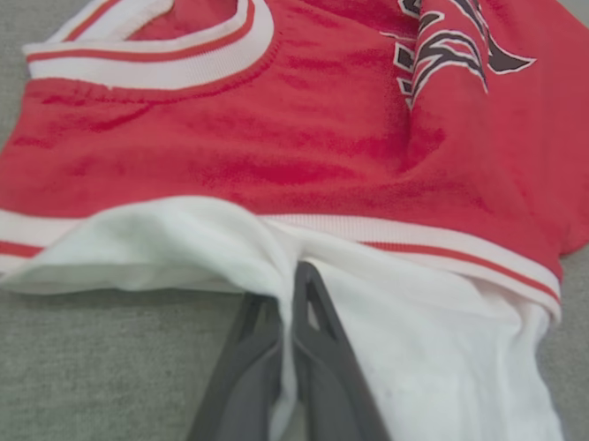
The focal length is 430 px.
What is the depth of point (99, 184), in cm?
12.6
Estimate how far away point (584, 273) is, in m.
0.168
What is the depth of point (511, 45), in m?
0.256
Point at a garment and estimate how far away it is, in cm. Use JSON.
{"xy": [343, 106], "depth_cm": 17.2}
